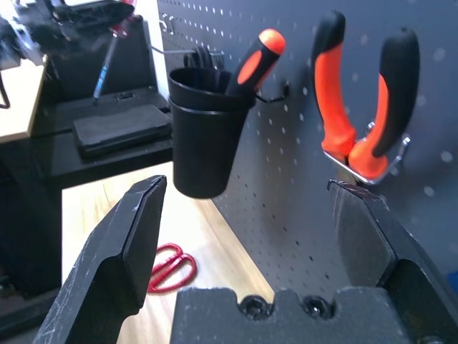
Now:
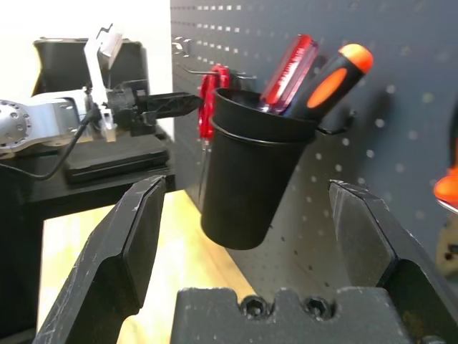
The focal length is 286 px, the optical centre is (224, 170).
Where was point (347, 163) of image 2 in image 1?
[288, 125]
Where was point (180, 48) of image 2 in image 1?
[165, 26]
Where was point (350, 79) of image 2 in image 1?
[266, 60]
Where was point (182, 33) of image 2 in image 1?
[168, 11]
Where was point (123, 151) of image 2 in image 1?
[130, 126]
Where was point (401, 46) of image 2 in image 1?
[312, 26]
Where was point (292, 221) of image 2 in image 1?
[259, 179]
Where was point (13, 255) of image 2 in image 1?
[41, 222]
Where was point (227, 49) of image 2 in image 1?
[201, 27]
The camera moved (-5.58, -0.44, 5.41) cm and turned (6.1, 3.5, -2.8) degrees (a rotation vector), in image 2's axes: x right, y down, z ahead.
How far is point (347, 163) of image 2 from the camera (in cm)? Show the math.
Match in image 1: (288, 125)
Lens distortion: small
Corrected for the turn = (288, 125) rotated by (-6.1, -3.5, 2.8) degrees = (271, 159)
Parallax in x = 271 - 347 = -76 px
Pixels from centre = 271 - 224 = 47 px
Depth = (focal length * move right - pixels from centre * move ahead) / parallax = (286 * (-5.58) - 47 * 5.41) / (-76) = (-1595.88 - 254.27) / (-76) = -1850.15 / (-76) = 24.3 cm
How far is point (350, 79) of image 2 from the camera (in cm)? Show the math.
Match in image 1: (266, 60)
Lens distortion: small
Corrected for the turn = (266, 60) rotated by (-6.1, -3.5, 2.8) degrees = (252, 96)
Parallax in x = 252 - 350 = -98 px
Pixels from centre = 252 - 224 = 28 px
Depth = (focal length * move right - pixels from centre * move ahead) / parallax = (286 * (-5.58) - 28 * 5.41) / (-98) = (-1595.88 - 151.48) / (-98) = -1747.36 / (-98) = 17.8 cm
